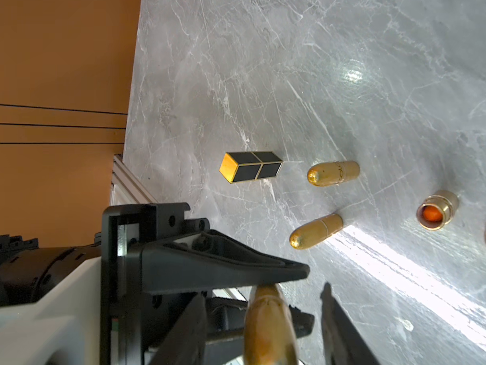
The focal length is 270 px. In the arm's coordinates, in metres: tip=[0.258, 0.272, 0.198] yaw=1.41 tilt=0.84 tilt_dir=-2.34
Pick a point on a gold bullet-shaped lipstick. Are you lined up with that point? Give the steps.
Gold bullet-shaped lipstick: at (270, 351)
Spot straight below the gripper: (409, 218)
Gap right in the picture ≈ 0.005 m (as if seen from straight overhead; perspective puts the point's pixel left of the landing spot)
Gap up in the picture ≈ -0.009 m
Picture right, in the arm's axes = (cos(yaw), sin(yaw)) = (cos(1.41), sin(1.41)) = (0.160, 0.987)
Picture up, in the arm's axes = (-sin(yaw), cos(yaw)) = (-0.987, 0.160)
Move = gap right * picture right + gap up * picture up = 0.005 * (0.160, 0.987) + (-0.009) * (-0.987, 0.160) = (0.010, 0.003) m
New position = tip + move = (0.258, 0.272) + (0.010, 0.003) = (0.268, 0.275) m
Length of the move = sqrt(0.010^2 + 0.003^2) = 0.010 m
Lined up (within 0.02 m)? 0.010 < 0.02, so yes
